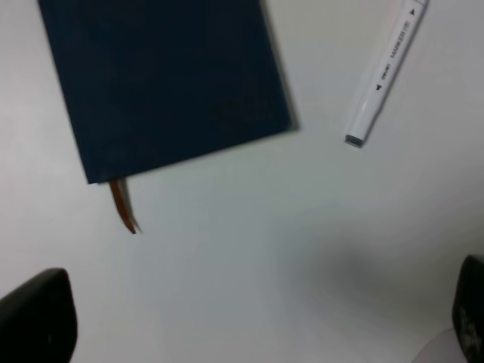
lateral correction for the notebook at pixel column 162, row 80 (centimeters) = 6 left
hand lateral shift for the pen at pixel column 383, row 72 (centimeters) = 10 right
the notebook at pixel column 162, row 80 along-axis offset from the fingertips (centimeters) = 23
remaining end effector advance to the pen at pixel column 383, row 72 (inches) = 10
